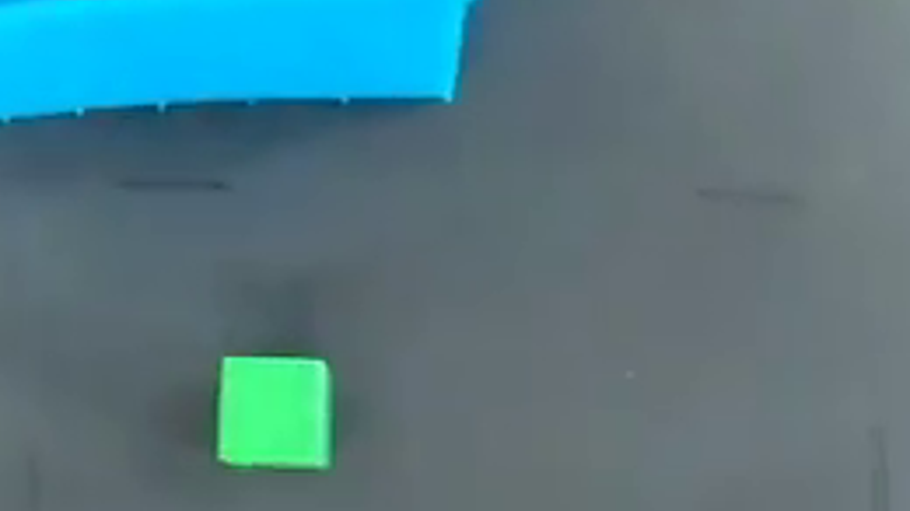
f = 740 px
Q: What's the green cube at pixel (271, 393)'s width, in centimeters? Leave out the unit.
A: 3.2
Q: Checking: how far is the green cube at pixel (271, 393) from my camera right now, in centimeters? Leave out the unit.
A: 20.1
